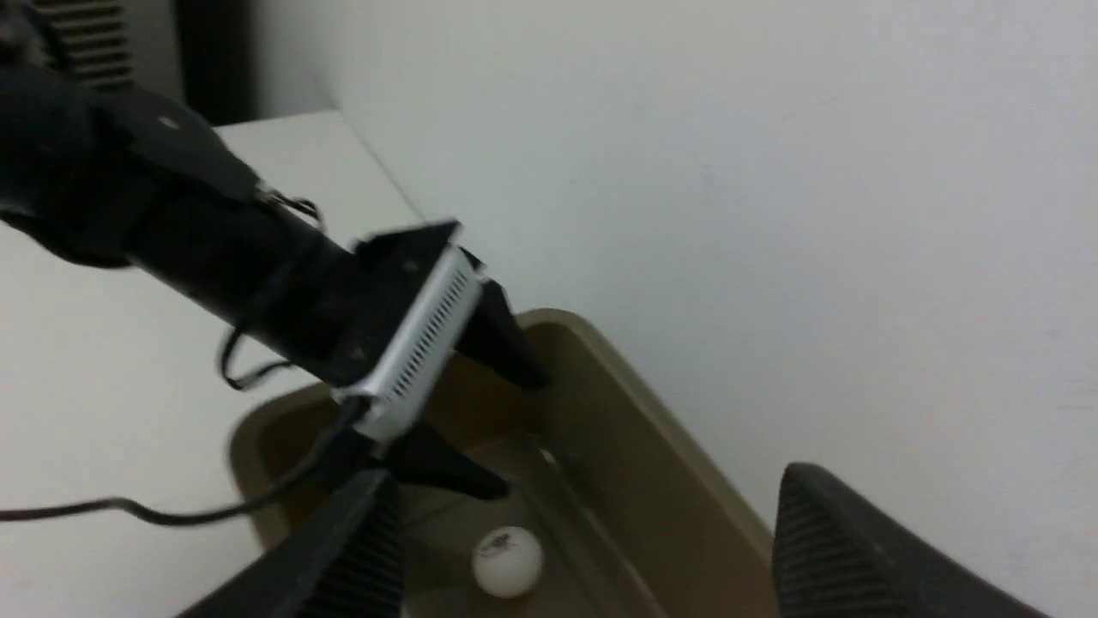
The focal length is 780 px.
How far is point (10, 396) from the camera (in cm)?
51.0
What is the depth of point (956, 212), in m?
0.300
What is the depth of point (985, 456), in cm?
31.8
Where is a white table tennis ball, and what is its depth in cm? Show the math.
Location: (509, 556)
Edge pixels: (472, 562), (542, 562)
Apparent span = 542 − 472 = 70 px
Actual span ≈ 4.3 cm
Distance = focal length × actual span ÷ apparent span = 780 × 4.3 ÷ 70 = 47.9 cm
